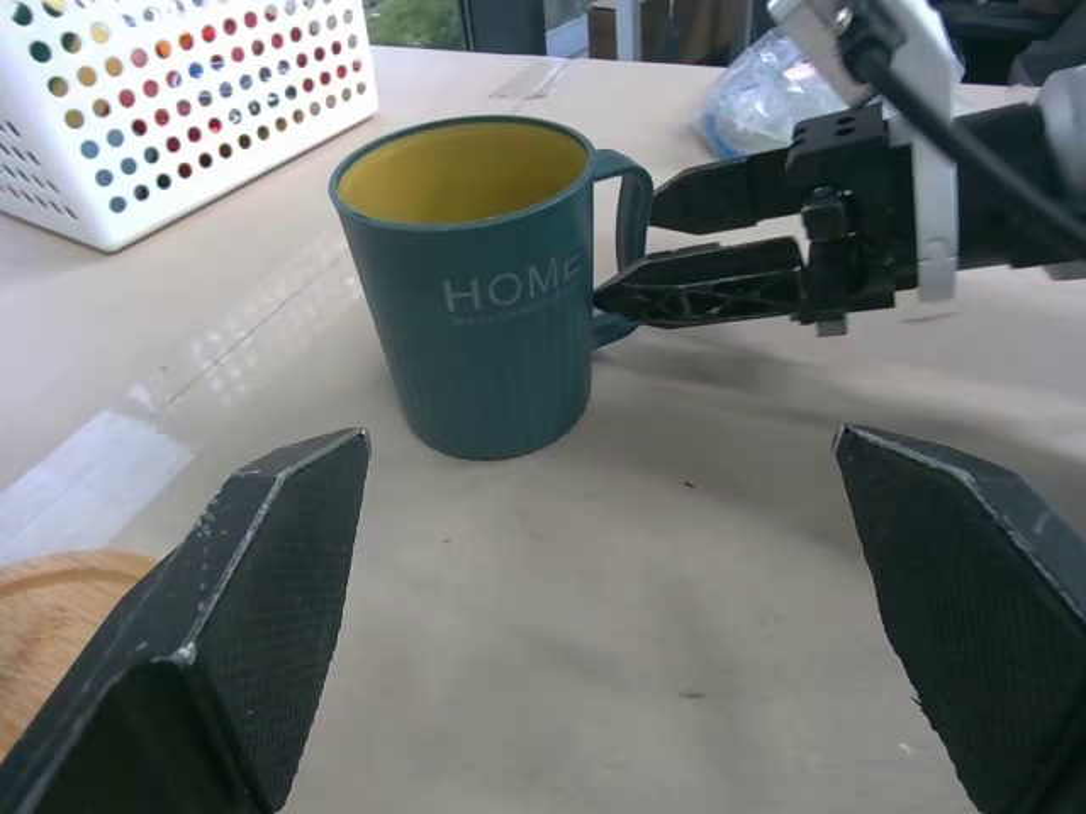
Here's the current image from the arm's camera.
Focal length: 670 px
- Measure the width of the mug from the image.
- About 7.2 centimetres.
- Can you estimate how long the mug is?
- About 11.6 centimetres.
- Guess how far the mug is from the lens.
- About 19.2 centimetres.
